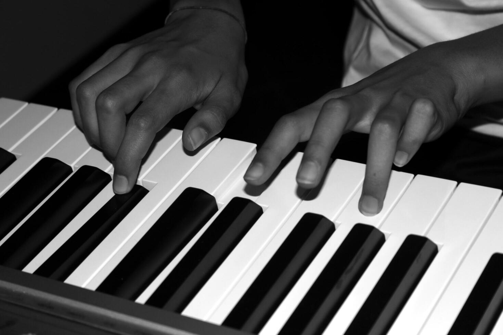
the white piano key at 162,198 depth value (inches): 19.2
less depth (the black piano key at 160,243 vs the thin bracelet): black piano key
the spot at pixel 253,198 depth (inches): 18.8
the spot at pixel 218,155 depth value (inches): 20.0
